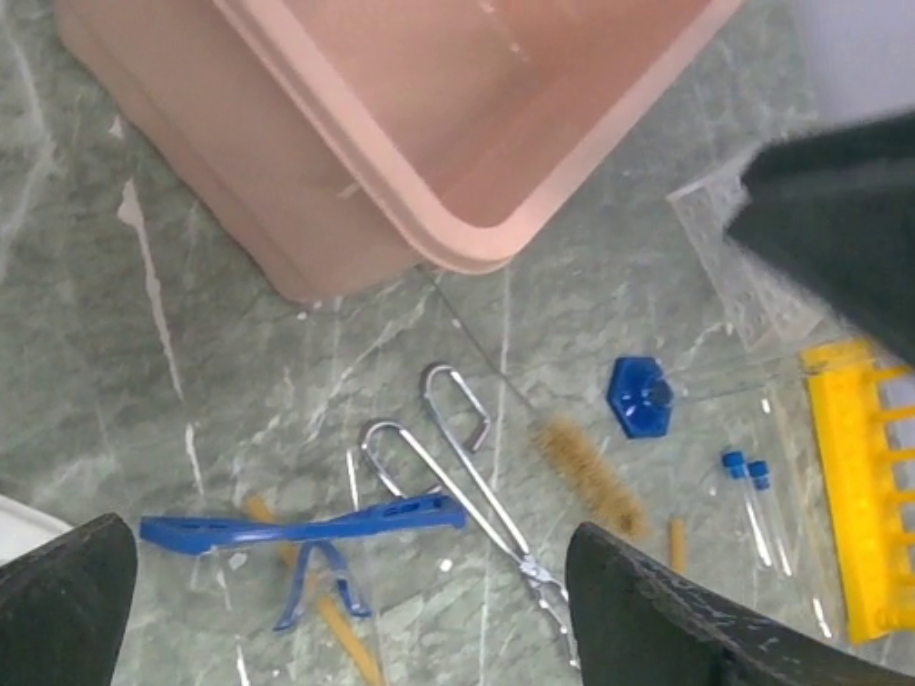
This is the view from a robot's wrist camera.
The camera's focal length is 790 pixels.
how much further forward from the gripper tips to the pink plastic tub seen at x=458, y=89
36.1 cm
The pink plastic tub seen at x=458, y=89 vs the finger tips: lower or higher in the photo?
higher
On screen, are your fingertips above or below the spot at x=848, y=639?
above
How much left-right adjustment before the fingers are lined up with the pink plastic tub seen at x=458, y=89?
right by 4.8 cm
